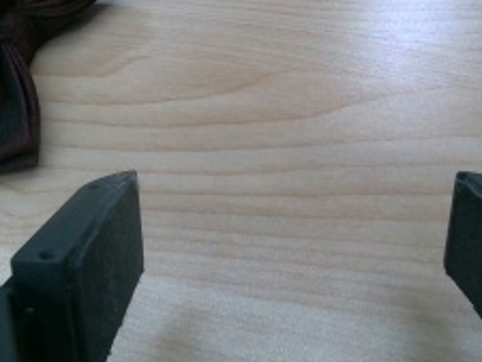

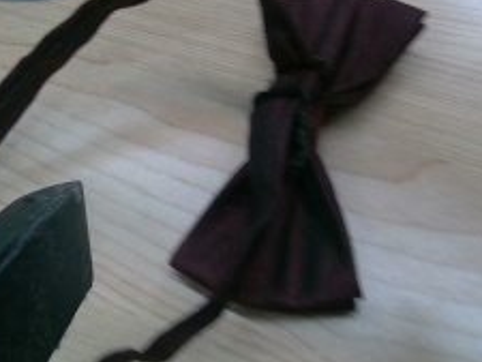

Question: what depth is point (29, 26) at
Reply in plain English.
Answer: Close to 21.1 cm.

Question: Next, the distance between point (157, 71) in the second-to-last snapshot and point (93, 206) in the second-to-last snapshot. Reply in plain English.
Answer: ~10.3 cm

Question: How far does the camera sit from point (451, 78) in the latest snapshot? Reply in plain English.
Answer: 16.9 cm.

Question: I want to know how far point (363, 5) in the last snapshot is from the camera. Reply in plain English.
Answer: About 16.5 cm.

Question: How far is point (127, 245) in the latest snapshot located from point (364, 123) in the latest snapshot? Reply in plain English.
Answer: Straight line: 9.4 cm.

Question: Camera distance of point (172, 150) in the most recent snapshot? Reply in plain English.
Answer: I'd estimate 17.3 cm.

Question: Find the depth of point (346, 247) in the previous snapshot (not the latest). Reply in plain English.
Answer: 12.5 cm or so.

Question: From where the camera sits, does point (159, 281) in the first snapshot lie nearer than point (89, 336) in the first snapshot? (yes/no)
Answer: No.

